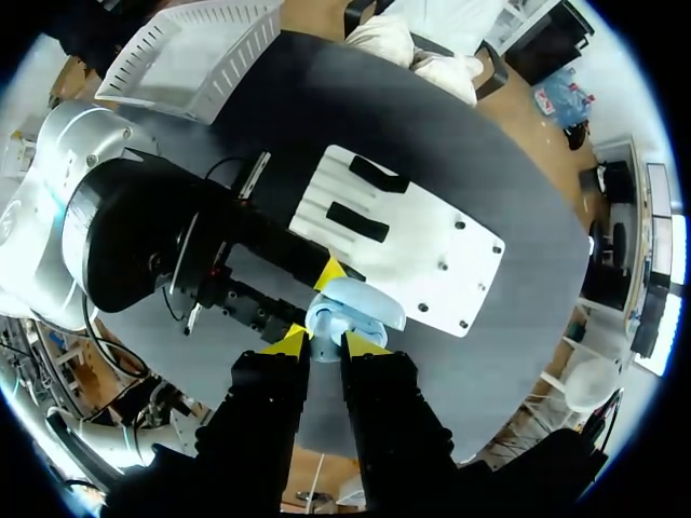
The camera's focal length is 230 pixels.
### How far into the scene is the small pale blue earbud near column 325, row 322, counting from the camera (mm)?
Roughly 121 millimetres.

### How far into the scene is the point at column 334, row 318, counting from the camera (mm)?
Roughly 122 millimetres.

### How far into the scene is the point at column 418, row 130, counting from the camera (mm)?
Roughly 268 millimetres.

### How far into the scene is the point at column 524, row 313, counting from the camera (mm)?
Roughly 300 millimetres.

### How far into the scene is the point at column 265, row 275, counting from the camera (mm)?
Roughly 281 millimetres.

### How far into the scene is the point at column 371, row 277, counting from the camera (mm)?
Roughly 278 millimetres.

